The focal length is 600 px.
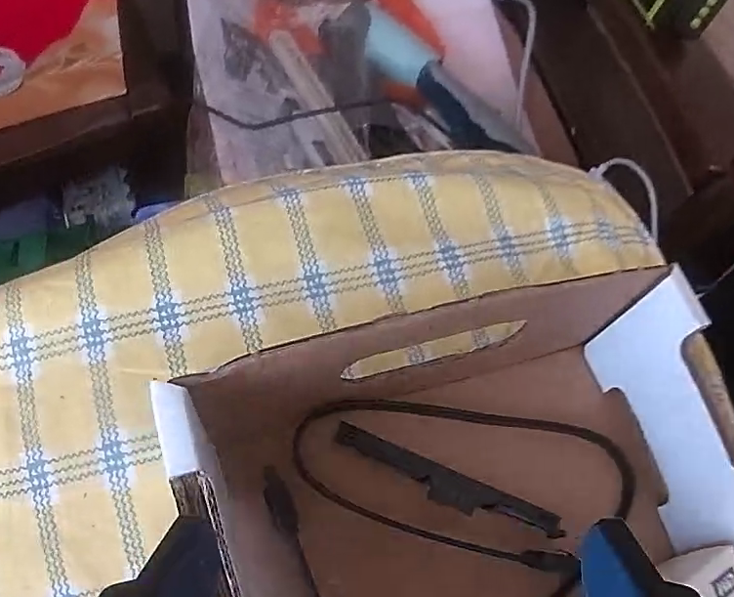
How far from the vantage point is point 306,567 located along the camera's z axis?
180 millimetres

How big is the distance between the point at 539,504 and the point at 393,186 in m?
0.147

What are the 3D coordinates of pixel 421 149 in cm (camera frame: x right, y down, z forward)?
(4.7, -13.5, 53.1)

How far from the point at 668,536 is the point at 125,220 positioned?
2.008 feet

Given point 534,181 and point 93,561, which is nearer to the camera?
point 93,561

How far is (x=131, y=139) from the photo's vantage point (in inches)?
20.43

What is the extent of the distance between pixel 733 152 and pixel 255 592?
44.8 centimetres

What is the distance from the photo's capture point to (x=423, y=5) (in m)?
0.612

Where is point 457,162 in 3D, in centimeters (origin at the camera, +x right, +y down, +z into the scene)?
(4.5, -7.0, 30.0)

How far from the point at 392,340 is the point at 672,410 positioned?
0.376ft

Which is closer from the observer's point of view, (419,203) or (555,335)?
(555,335)

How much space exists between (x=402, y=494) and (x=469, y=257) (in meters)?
0.108

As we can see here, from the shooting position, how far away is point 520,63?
0.622 m

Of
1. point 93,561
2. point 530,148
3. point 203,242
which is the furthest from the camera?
point 530,148

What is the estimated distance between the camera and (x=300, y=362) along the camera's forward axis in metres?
0.164

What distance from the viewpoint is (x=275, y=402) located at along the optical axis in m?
0.181

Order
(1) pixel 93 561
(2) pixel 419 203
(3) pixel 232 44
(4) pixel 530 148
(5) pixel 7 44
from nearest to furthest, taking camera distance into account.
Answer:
(1) pixel 93 561 < (2) pixel 419 203 < (5) pixel 7 44 < (3) pixel 232 44 < (4) pixel 530 148

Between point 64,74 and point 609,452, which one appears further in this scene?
point 64,74

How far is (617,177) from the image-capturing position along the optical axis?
1.516 feet

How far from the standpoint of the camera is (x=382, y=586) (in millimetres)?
183

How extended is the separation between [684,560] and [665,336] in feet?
0.271

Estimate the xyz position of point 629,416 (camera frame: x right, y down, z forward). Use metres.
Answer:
(0.110, 0.048, 0.233)

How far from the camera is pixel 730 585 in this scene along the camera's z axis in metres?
0.163
